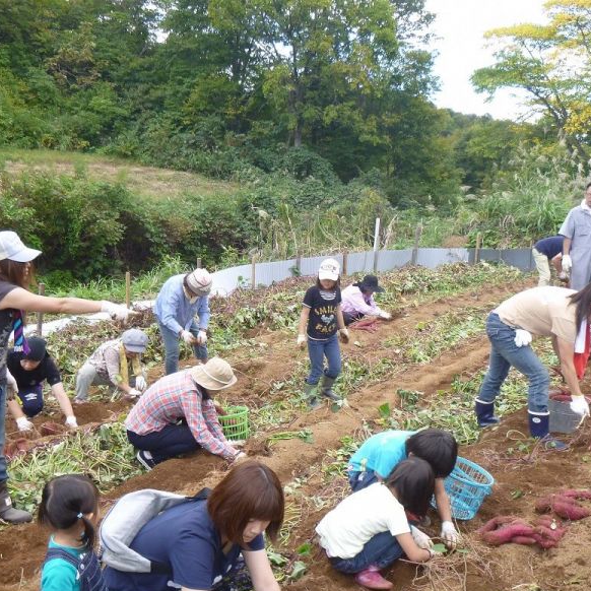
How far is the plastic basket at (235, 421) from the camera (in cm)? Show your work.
Edge pixels: (233, 405), (233, 440)
True size ≈ 29.7 cm
Size in pixels = 440 − 405 = 35 px
Focal length ≈ 630 px
Depth = focal length × true size / size in pixels = 630 × 29.7 / 35 = 534.6 cm
